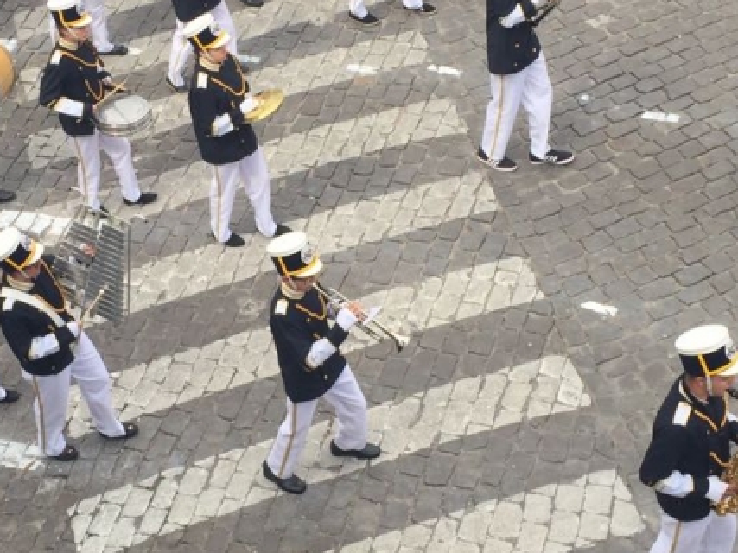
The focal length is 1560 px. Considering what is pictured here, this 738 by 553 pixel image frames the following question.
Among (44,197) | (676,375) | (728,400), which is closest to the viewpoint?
(728,400)

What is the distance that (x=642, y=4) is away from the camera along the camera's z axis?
14.1m

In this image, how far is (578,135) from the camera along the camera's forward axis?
12.7 meters

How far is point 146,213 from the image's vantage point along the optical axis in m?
12.6

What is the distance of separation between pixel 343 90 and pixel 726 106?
321 cm

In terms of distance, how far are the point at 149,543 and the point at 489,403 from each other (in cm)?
244

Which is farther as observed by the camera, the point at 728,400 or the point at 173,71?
the point at 173,71

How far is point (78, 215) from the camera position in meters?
12.5

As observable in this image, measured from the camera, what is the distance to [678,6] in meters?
14.0

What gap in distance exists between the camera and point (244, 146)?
11615 millimetres

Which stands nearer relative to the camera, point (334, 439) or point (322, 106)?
point (334, 439)

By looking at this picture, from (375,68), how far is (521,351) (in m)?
3.90

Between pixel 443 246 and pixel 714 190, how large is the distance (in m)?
2.11

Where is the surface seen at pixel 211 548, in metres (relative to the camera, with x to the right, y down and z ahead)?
(-0.99, 1.71, 9.76)

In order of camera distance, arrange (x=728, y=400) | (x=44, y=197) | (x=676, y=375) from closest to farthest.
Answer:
(x=728, y=400) < (x=676, y=375) < (x=44, y=197)

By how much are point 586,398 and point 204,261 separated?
3286mm

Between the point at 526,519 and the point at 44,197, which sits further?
the point at 44,197

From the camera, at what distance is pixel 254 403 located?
35.3 ft

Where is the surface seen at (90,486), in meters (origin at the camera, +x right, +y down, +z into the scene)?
(-1.86, 1.40, 10.31)

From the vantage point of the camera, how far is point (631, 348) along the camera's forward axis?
10757 mm

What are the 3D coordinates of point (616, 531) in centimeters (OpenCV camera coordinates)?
(149, 155, 956)

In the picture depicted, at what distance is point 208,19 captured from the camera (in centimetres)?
1152

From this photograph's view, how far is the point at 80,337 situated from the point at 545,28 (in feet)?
19.1
